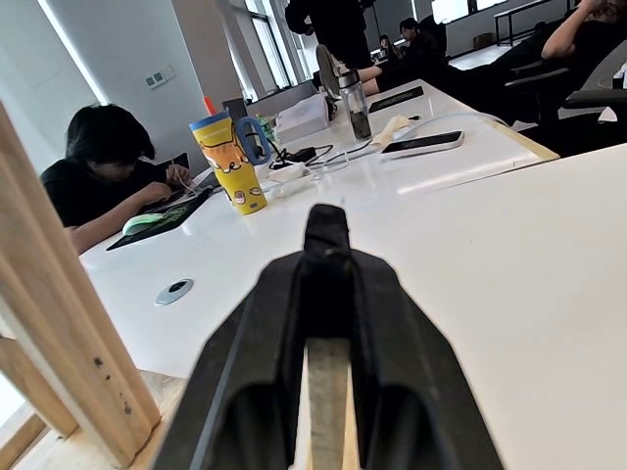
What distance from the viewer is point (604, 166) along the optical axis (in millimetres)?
332

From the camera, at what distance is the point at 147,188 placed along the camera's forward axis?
3.435 ft

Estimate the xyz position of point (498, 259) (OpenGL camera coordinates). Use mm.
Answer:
(164, -9, -271)

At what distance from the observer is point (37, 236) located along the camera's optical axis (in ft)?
0.438

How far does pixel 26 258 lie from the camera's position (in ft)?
0.431

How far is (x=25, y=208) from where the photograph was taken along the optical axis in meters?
0.127

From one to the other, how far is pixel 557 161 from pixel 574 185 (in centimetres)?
7.8

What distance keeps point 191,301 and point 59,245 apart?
0.911ft

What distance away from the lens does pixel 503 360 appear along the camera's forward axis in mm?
192

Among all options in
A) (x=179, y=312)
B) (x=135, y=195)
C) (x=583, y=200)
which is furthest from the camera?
(x=135, y=195)

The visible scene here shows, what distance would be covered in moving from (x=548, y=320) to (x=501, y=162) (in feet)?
1.029

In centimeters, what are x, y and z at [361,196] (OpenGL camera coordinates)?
(7.6, 9.4, -52.1)

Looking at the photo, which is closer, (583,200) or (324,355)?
(324,355)

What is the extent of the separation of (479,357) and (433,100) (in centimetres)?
104.1

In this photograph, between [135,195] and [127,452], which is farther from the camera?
[135,195]

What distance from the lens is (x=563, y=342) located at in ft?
0.616

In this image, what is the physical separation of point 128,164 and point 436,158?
1051 mm

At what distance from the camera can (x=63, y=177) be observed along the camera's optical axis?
1016 mm

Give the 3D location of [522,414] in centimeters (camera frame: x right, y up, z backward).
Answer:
(11.2, -9.0, -16.3)

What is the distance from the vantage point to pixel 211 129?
58.0cm

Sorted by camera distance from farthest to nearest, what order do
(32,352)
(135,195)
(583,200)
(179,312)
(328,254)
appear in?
(135,195) > (179,312) > (583,200) > (32,352) > (328,254)

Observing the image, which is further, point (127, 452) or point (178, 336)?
point (178, 336)

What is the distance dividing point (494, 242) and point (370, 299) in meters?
0.275
